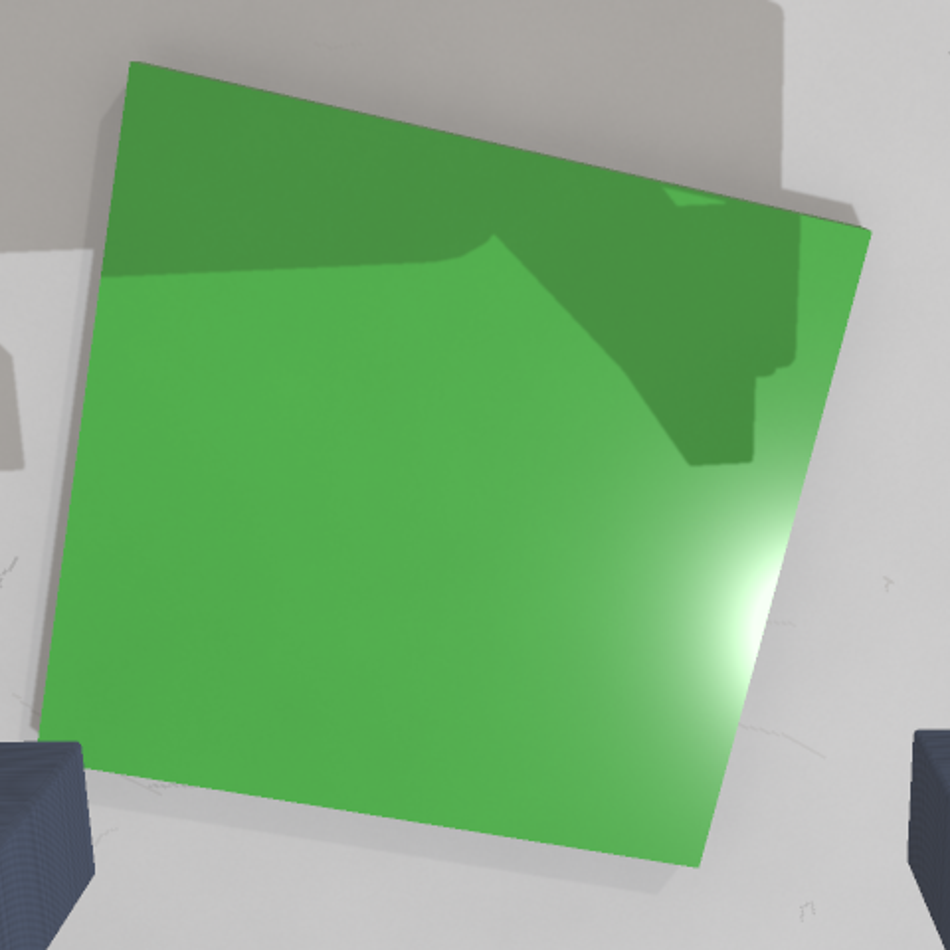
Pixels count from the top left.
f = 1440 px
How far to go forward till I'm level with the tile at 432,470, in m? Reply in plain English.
The forward offset of the tile at 432,470 from the gripper's fingertips along the gripper's pointing direction is 0.06 m.

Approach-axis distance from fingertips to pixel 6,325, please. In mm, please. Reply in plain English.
Ignoring sideways offset, pixel 6,325 is ahead of the fingertips along the tool axis by 61 mm.

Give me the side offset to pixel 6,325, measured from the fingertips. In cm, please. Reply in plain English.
In the left-right direction, pixel 6,325 is displaced from the claw by 7 cm to the left.

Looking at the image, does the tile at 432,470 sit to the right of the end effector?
nope

